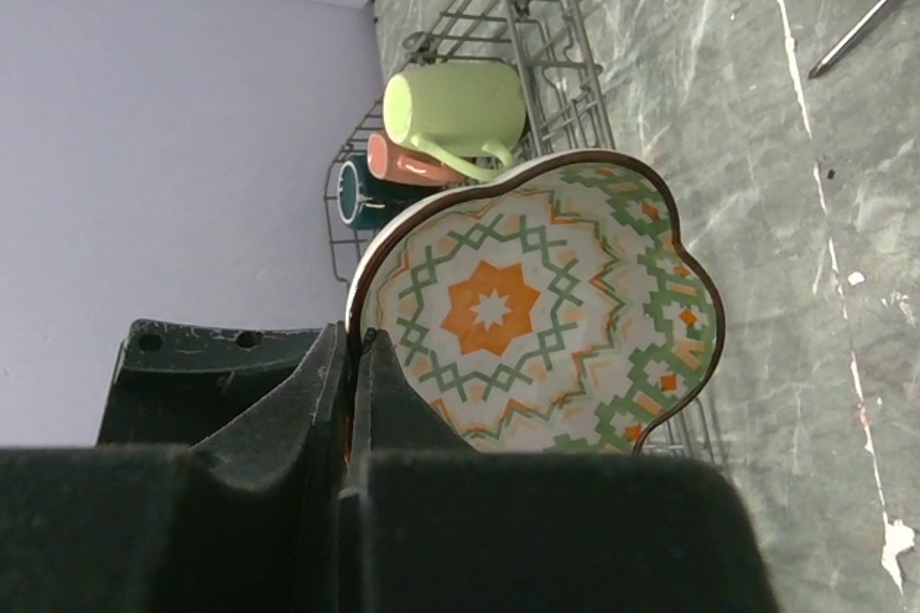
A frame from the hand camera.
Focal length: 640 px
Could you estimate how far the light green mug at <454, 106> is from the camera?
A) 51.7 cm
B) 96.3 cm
A)
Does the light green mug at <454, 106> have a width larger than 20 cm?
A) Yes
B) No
B)
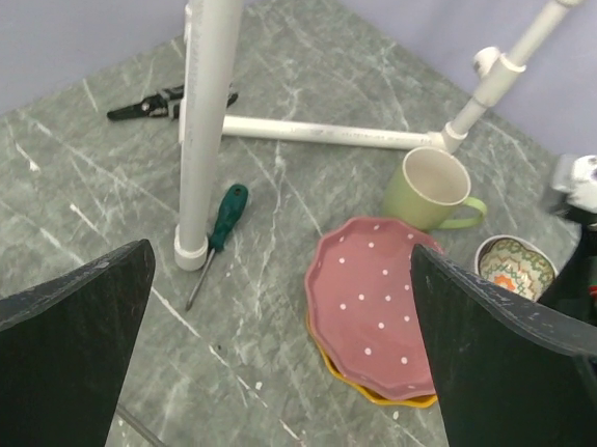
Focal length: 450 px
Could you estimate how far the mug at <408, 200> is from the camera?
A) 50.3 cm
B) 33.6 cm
A)
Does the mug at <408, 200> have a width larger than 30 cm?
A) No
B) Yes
A)
